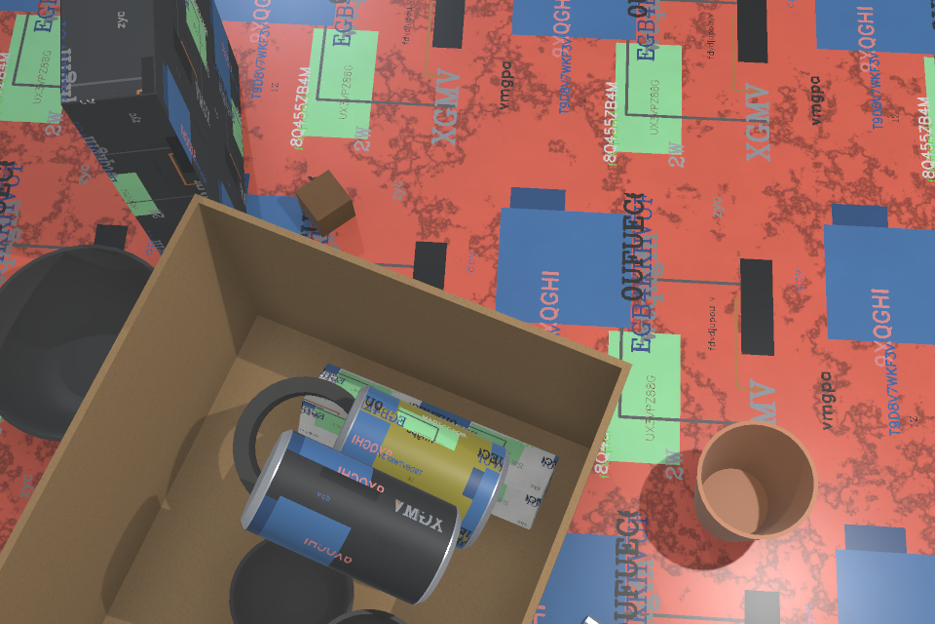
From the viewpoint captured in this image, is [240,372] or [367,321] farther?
[240,372]

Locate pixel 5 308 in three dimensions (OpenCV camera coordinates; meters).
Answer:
(-0.361, -0.003, 0.948)

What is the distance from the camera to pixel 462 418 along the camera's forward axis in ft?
3.022

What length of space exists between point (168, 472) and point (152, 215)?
198 mm

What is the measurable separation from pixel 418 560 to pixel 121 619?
305 millimetres

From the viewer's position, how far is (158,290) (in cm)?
77.2

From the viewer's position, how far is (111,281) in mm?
975

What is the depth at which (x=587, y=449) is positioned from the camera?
94.5cm

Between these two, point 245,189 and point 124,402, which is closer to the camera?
point 124,402

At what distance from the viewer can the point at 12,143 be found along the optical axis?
3.427ft

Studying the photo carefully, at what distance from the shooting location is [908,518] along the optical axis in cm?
92.6

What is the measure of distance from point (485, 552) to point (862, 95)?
0.510m

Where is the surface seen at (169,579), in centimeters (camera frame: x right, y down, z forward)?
(-22.4, 20.2, 91.6)

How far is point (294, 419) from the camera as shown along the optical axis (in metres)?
0.956

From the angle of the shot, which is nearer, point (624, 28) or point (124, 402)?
point (124, 402)

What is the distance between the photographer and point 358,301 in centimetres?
83.7

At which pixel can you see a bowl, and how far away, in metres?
(286,589), 0.908 metres

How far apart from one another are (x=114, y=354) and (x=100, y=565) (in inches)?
7.60
